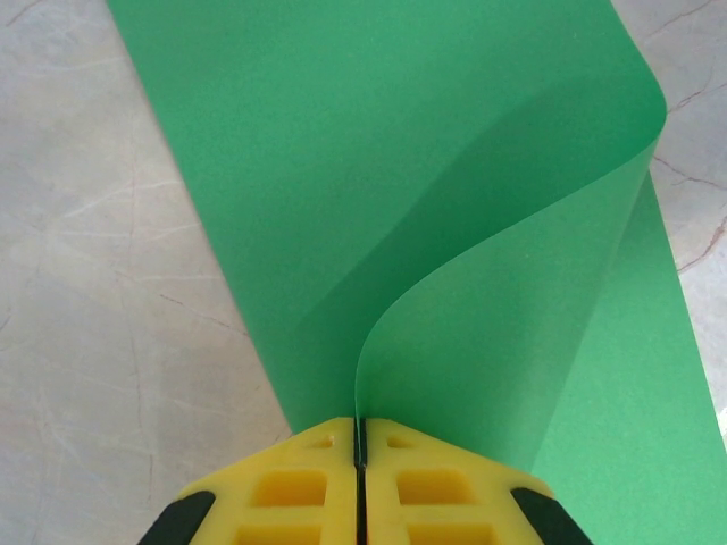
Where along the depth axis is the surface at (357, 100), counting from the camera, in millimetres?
That's 88 mm.
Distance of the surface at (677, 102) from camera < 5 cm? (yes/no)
No.
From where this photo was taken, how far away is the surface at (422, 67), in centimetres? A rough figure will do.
About 9 cm from the camera.
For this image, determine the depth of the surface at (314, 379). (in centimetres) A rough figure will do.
9 cm, roughly.
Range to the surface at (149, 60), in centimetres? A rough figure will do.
Somewhere near 8 cm.
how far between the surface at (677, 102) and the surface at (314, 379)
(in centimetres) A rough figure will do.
It comes to 10 cm.
